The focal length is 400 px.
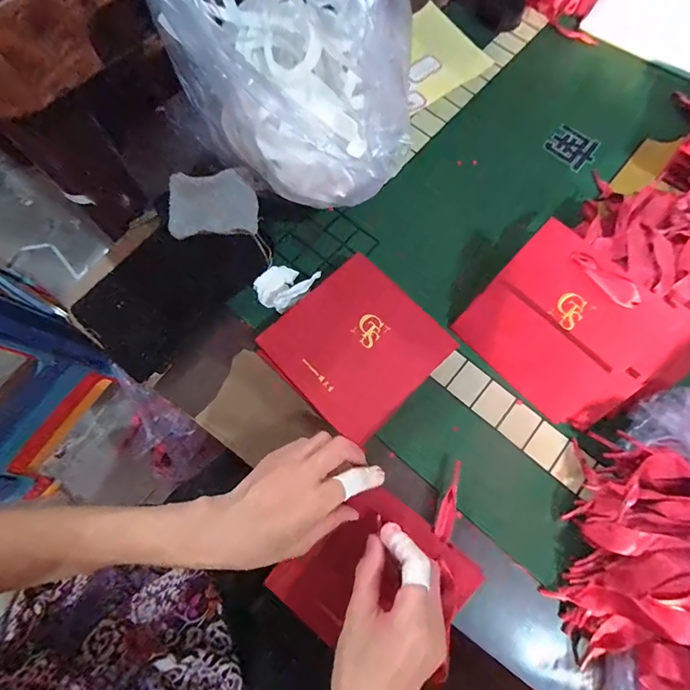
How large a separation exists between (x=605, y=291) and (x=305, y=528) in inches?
12.68

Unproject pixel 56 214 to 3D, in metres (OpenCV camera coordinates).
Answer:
(-0.790, -0.358, 1.085)

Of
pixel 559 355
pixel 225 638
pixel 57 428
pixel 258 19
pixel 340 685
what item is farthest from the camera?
pixel 57 428

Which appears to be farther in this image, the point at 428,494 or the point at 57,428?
the point at 57,428

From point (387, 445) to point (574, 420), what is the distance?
184mm

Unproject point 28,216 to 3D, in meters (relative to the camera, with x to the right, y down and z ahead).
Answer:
(-0.845, -0.343, 1.058)

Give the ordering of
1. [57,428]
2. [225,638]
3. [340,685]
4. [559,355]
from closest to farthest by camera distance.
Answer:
[340,685]
[559,355]
[225,638]
[57,428]

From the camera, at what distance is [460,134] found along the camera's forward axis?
0.485m

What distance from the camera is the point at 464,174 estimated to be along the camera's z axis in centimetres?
46.6

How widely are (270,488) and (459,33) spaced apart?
600mm

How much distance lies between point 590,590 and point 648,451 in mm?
127

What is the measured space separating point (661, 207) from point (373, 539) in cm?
41.7

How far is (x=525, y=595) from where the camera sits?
35.5cm

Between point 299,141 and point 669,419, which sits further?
point 669,419

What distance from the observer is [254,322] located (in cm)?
42.4

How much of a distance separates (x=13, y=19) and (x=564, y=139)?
1.811 feet

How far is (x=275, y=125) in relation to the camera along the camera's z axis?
0.954 feet

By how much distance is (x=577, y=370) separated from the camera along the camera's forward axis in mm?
370

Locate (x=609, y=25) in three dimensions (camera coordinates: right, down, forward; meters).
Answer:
(0.360, -0.434, 0.538)

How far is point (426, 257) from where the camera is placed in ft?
1.477

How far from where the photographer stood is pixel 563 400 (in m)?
0.383

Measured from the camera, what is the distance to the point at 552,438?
0.390 m

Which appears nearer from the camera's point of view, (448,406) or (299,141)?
(299,141)
